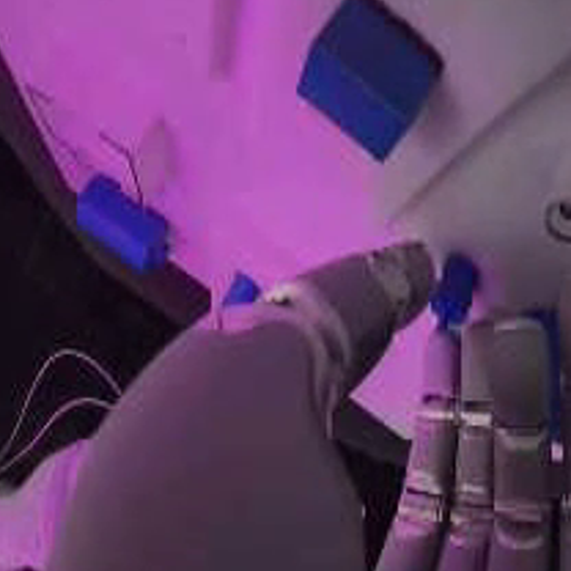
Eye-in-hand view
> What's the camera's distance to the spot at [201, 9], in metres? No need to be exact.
0.09 metres
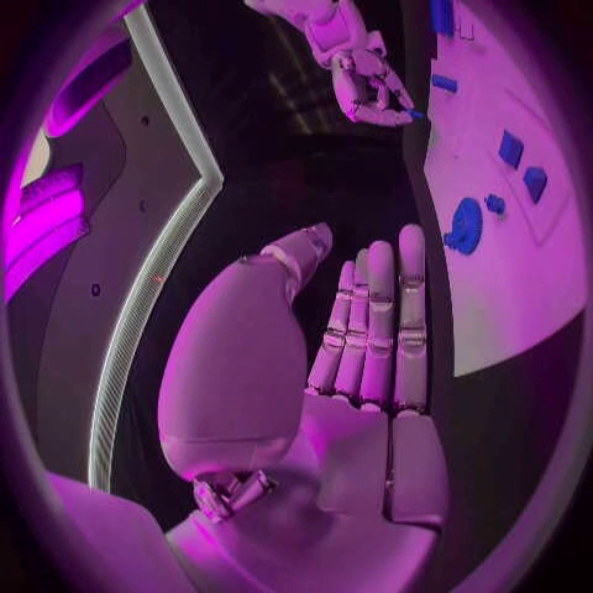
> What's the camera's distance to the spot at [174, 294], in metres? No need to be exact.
0.94 metres
